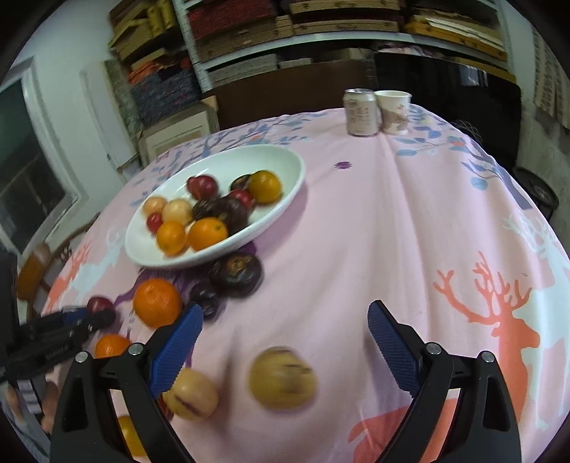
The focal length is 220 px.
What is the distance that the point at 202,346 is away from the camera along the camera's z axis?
0.510ft

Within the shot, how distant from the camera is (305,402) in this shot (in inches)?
4.02

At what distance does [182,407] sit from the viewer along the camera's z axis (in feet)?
0.316

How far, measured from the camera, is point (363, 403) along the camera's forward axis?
0.098 metres

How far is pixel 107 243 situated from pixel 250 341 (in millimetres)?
340

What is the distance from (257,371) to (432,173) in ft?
0.975

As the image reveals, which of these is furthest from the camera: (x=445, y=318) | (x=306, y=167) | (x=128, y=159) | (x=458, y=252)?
(x=128, y=159)

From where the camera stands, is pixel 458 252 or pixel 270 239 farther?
pixel 270 239

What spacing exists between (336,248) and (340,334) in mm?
81

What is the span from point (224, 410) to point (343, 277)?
138mm

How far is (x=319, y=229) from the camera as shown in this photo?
0.714 ft

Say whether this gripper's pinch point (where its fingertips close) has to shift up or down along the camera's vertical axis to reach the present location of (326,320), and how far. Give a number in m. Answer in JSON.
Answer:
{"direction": "down", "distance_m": 0.020}

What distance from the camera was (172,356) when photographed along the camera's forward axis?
7.3 centimetres

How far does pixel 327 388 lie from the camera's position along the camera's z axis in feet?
0.380

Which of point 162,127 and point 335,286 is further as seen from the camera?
point 162,127

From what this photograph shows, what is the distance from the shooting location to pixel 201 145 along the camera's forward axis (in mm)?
527

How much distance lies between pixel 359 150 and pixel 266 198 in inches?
7.74

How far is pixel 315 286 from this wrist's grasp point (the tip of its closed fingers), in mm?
49

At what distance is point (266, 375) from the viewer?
0.103 metres

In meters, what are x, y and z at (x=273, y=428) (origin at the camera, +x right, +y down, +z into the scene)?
(-0.008, 0.118, 0.102)

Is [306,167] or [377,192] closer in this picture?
[377,192]

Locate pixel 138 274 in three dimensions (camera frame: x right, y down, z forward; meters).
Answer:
(-0.190, 0.039, 0.234)

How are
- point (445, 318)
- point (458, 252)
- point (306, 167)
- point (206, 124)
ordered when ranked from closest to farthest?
point (445, 318) < point (458, 252) < point (306, 167) < point (206, 124)

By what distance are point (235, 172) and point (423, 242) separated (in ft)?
0.936

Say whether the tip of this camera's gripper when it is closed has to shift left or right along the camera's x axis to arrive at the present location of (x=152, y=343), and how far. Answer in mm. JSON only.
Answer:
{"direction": "left", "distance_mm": 56}

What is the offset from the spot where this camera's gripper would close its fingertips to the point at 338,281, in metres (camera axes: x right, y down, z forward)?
(0.041, -0.006, 0.042)

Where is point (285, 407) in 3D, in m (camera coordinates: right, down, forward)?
(-0.001, 0.093, 0.099)
